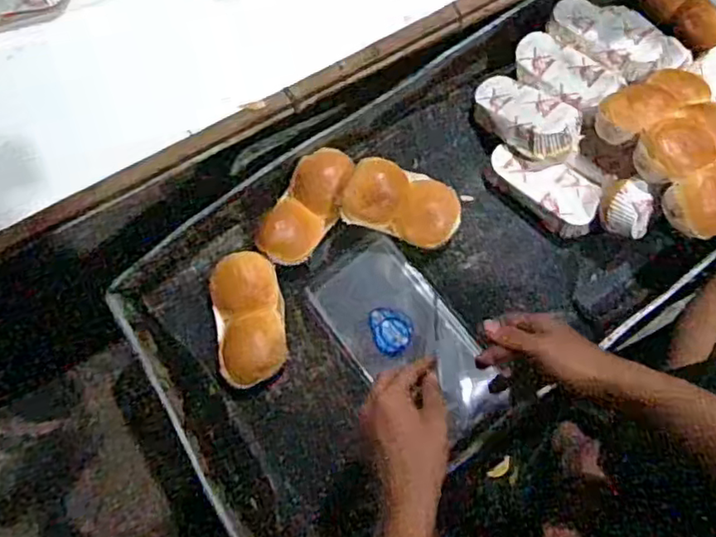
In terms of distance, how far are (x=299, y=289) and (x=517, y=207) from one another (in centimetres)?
27.6

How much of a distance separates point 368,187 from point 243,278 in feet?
0.556

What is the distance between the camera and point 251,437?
28.46 inches

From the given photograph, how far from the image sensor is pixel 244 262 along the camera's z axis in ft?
2.374

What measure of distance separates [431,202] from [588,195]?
178 millimetres

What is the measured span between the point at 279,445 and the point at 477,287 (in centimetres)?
27.3

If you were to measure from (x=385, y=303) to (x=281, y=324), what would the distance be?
118 mm

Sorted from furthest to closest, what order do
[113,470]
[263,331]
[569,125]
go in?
[113,470] → [263,331] → [569,125]

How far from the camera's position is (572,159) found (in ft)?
2.285

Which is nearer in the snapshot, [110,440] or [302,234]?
[302,234]

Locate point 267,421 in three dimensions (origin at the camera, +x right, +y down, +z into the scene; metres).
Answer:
(-0.092, 0.160, 0.727)

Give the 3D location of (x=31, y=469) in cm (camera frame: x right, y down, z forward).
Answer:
(-40.2, 24.3, 88.9)

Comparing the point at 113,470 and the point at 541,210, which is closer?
the point at 541,210

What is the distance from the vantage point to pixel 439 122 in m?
0.770

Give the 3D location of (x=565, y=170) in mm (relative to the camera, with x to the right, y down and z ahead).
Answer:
(242, -114, 689)

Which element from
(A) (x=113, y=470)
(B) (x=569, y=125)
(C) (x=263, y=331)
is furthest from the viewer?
(A) (x=113, y=470)

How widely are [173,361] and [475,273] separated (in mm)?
356

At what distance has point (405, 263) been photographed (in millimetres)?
727

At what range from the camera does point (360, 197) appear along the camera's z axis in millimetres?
691

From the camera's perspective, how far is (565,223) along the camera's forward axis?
684 mm

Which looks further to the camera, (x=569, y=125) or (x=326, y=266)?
(x=326, y=266)

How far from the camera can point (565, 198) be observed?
68.0cm

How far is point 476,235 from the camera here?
0.734 metres
